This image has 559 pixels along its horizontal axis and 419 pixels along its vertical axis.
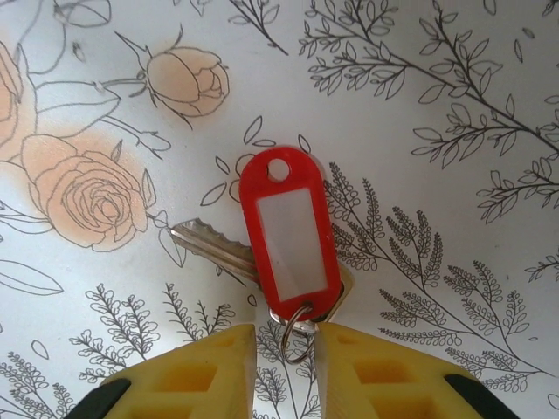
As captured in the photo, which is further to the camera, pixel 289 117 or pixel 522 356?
pixel 522 356

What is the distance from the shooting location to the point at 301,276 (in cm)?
9.6

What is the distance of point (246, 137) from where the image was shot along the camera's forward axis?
86 millimetres

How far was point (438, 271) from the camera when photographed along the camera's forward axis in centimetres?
10.2

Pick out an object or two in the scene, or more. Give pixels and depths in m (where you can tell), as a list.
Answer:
- key [210, 244]: 0.094 m
- small split ring [298, 335]
- red plastic tag [288, 231]: 0.094 m

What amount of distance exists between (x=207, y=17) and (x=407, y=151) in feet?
0.195

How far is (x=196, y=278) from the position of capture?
3.80 inches

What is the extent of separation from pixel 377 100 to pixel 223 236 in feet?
0.176

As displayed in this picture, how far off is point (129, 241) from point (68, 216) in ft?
0.054

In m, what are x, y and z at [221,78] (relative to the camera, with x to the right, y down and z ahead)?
(-0.015, -0.031, 0.081)

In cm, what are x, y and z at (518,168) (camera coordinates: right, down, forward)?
(6.6, -1.1, 9.4)

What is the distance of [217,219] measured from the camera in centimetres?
9.2

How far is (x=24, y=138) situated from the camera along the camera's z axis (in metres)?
0.082

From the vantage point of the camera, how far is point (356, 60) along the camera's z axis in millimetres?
83

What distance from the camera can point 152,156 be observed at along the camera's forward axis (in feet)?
0.281

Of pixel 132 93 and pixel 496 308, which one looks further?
pixel 496 308

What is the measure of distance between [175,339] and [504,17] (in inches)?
4.86
